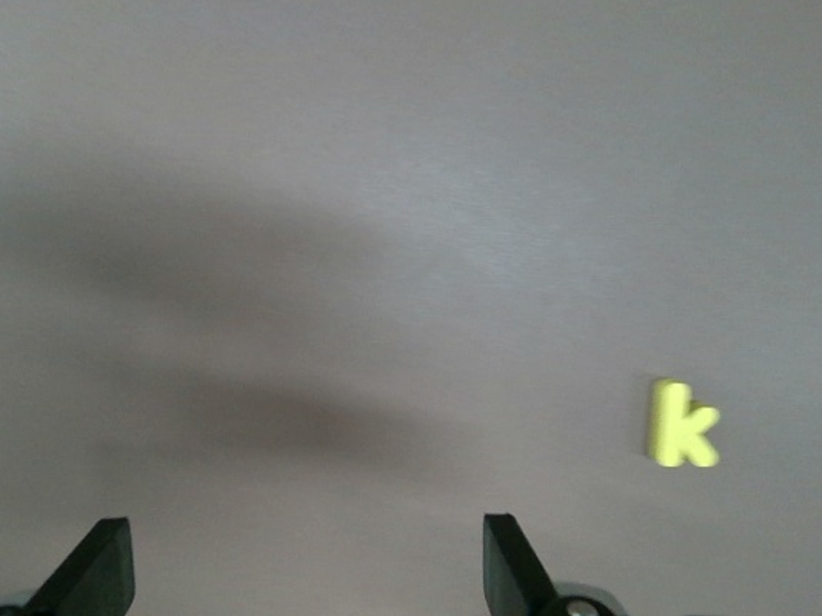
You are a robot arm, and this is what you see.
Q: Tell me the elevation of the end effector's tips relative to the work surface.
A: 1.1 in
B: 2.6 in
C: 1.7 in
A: B
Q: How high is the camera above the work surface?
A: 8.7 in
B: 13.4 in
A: A
